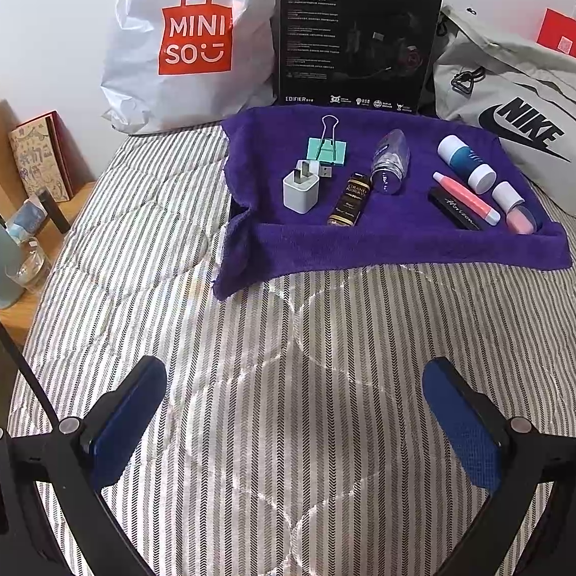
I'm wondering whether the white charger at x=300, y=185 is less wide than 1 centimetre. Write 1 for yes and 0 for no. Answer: 0
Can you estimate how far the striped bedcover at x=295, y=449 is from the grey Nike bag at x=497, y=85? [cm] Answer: 48.3 centimetres.
